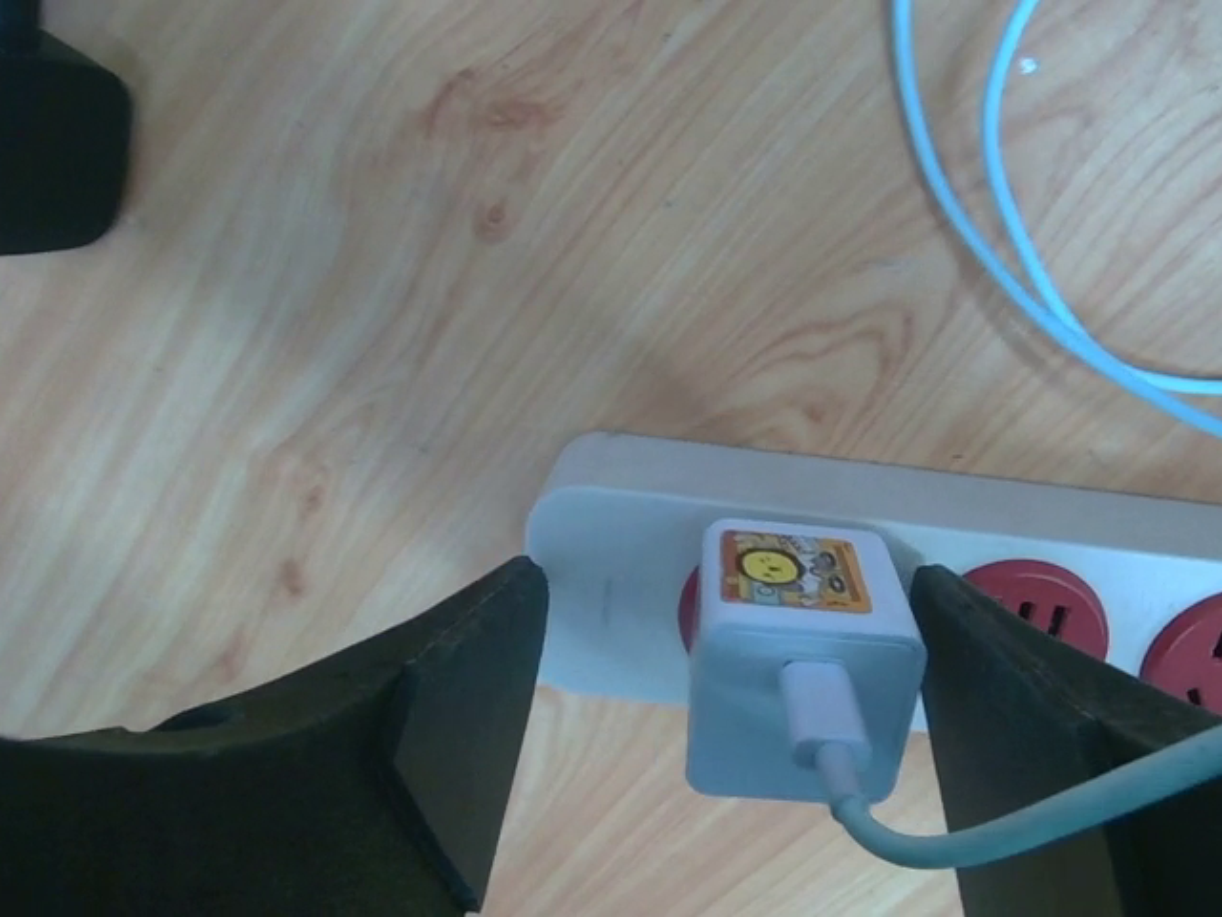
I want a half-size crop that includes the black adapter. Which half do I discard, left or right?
right
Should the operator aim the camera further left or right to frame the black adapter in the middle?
left
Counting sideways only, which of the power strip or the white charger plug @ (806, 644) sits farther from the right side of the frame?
the white charger plug
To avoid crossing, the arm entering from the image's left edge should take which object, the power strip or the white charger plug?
the white charger plug
